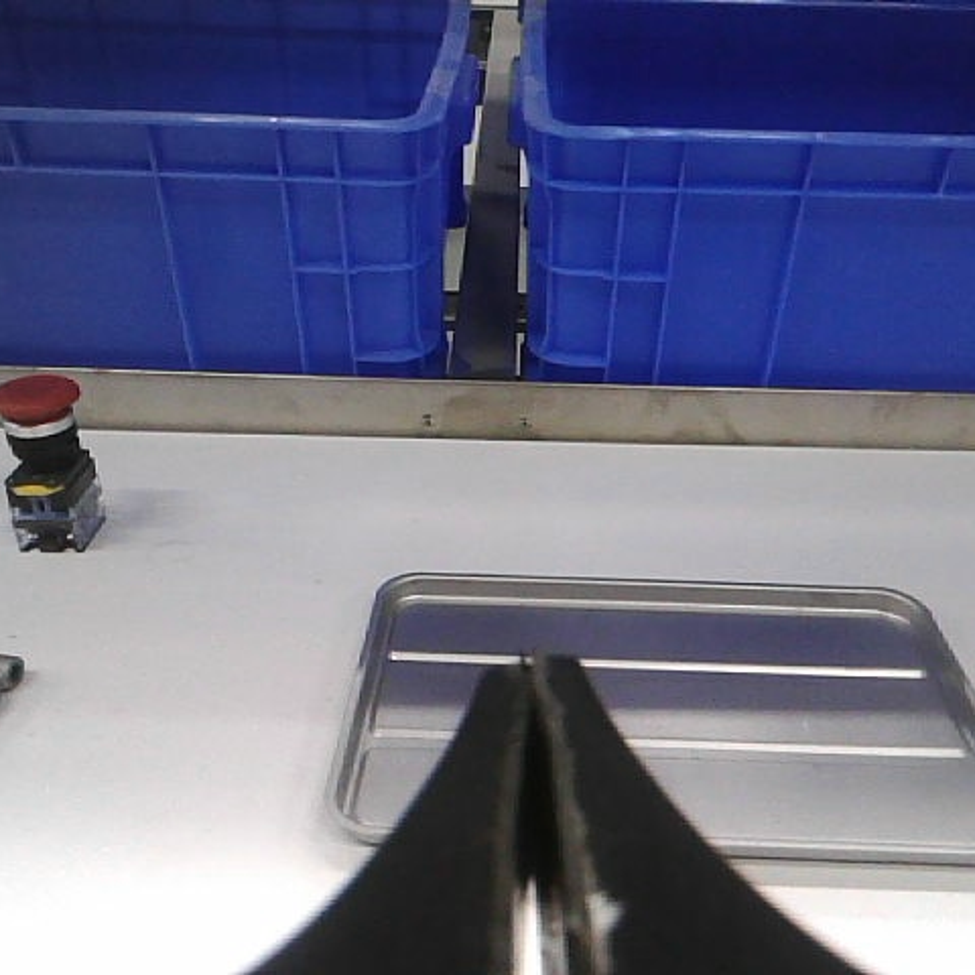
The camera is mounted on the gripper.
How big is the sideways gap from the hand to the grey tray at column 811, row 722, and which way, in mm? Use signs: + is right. 108
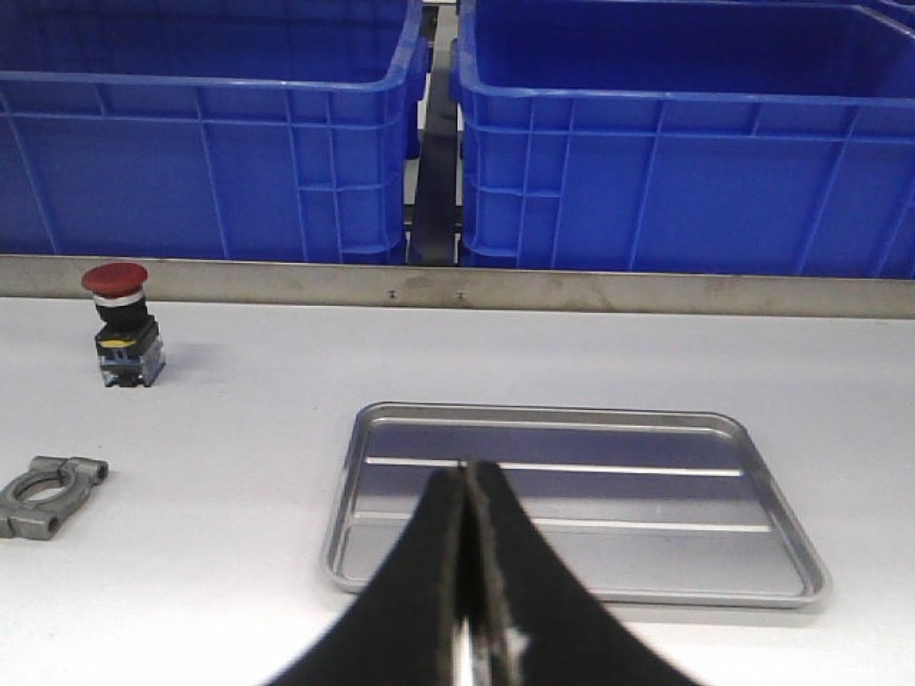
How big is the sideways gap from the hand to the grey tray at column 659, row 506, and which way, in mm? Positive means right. 106
